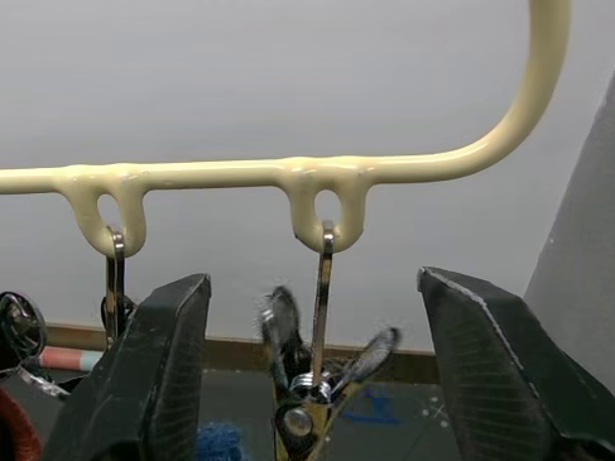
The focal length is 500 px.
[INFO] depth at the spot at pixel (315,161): 12.6 centimetres.
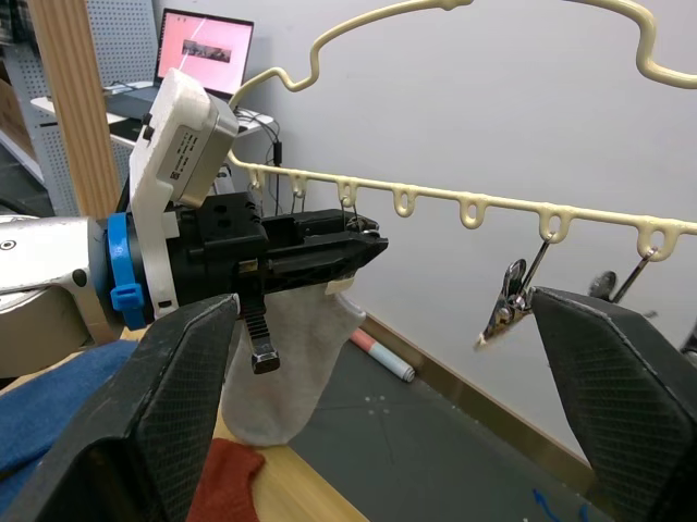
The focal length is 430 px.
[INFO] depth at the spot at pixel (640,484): 6.7 centimetres.
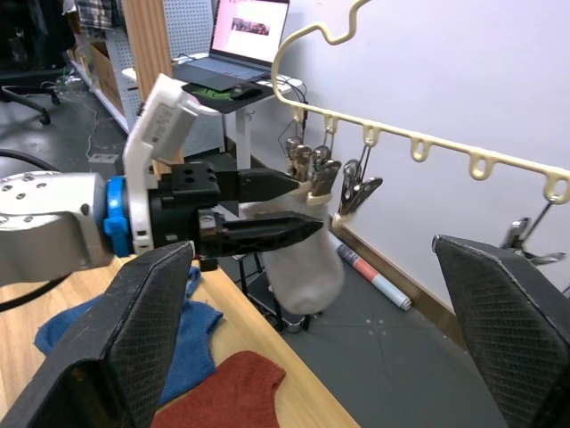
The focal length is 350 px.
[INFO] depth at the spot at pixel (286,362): 33.7 centimetres.
